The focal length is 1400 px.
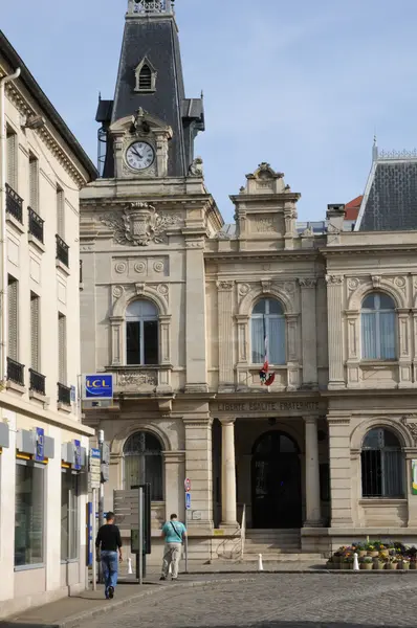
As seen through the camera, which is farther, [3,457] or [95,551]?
[95,551]

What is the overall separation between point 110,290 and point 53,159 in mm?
20717

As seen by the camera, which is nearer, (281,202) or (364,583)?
(364,583)

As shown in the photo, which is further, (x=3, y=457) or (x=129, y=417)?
(x=129, y=417)

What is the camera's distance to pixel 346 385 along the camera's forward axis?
5131 cm

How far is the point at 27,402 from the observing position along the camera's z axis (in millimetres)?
27219

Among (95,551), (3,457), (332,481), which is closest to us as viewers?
(3,457)

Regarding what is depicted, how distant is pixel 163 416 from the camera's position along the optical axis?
51531mm

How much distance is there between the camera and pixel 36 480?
28391 mm

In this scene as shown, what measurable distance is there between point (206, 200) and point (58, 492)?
23579 mm

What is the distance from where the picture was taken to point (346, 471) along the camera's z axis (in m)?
50.8

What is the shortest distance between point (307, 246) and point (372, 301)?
3204 mm

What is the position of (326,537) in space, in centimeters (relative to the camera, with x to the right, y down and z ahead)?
(426, 808, 5044)

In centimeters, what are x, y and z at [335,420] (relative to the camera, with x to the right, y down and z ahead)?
(466, 389, 5109)

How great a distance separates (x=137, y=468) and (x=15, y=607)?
26.2 m

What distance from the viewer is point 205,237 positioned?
52.5 metres

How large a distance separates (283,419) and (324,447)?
199cm

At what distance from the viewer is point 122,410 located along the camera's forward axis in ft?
169

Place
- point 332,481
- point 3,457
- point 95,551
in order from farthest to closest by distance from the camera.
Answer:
1. point 332,481
2. point 95,551
3. point 3,457

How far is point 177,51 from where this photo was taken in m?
56.3

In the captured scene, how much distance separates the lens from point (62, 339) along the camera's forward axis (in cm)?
3238

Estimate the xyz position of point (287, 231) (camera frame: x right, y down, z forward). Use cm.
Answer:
(298, -310, 5259)

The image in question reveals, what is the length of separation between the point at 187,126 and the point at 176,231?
516 cm
